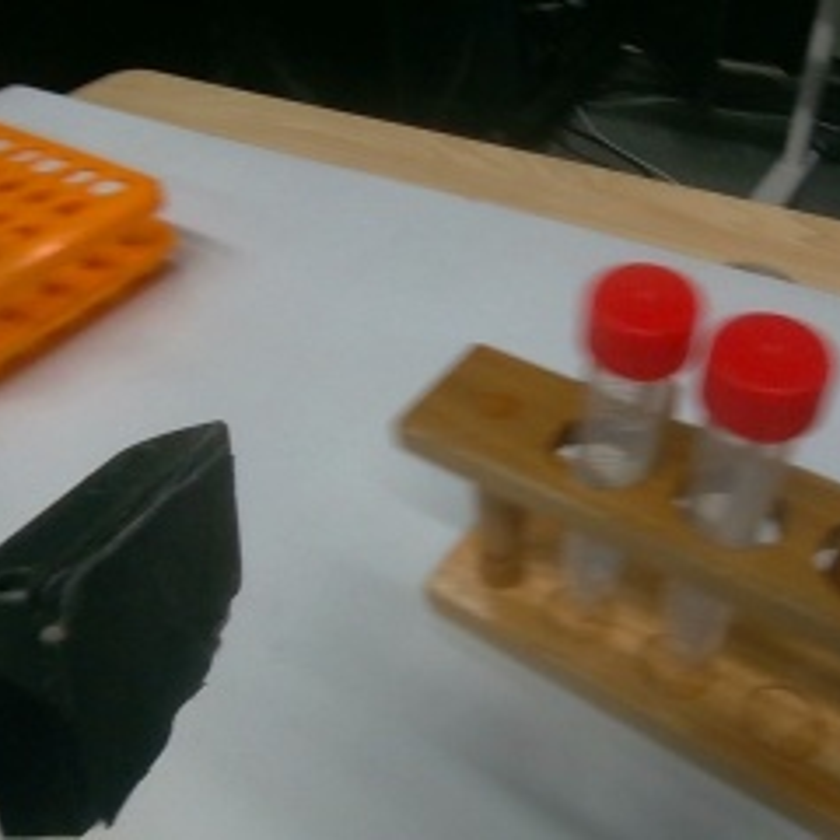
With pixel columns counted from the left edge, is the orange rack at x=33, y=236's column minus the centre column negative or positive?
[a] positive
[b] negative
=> b
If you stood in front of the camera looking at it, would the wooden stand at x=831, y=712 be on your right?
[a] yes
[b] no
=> b
